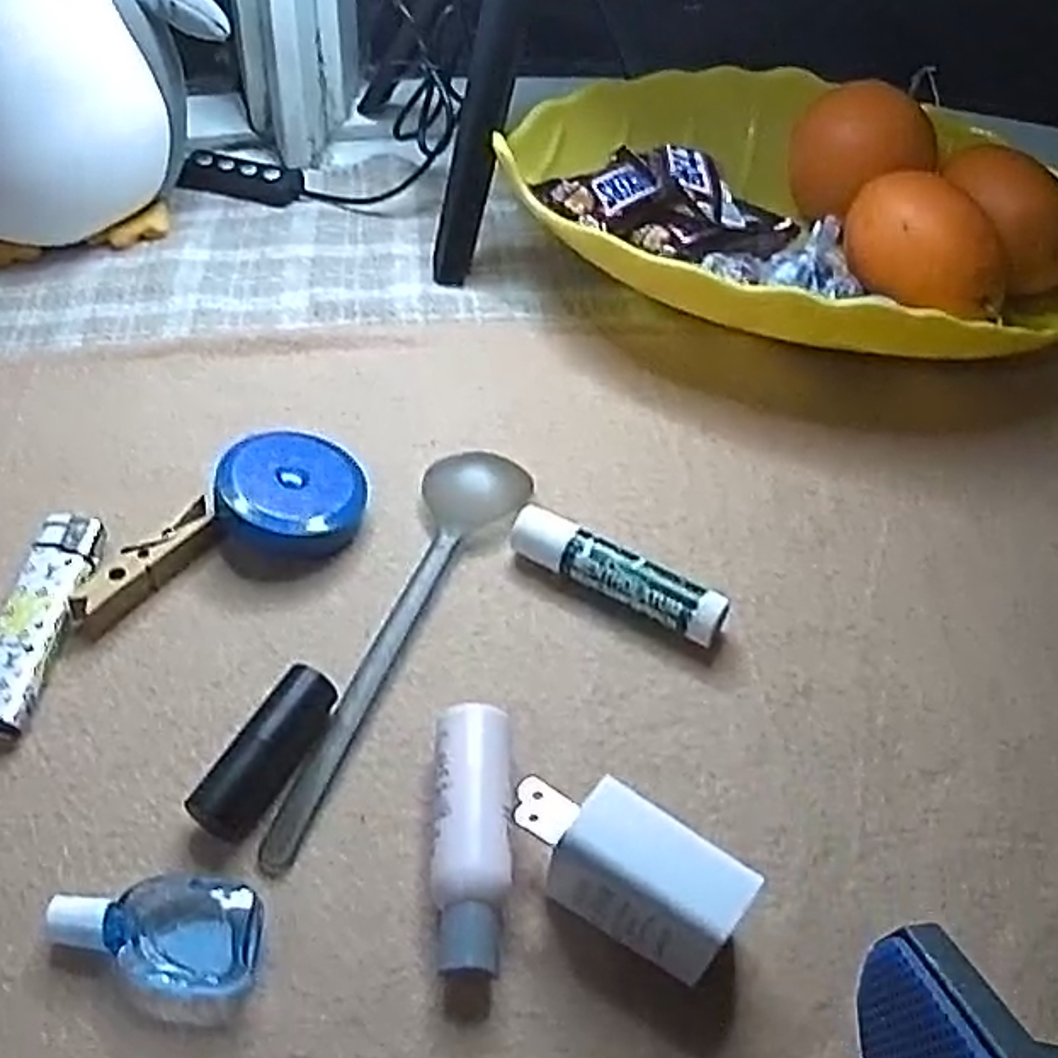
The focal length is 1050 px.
Which of the image's two halves, left or right, should you print if you want the blue tape measure in the print?
left
Counting pixel rows from the top of the image, which of the blue tape measure or the small blue dropper bottle at pixel (186, 943) has the lower row index?
the blue tape measure
Sweeping your gaze down the frame from its upper edge, which would you notice first, the small blue dropper bottle at pixel (186, 943) or the blue tape measure?
the blue tape measure
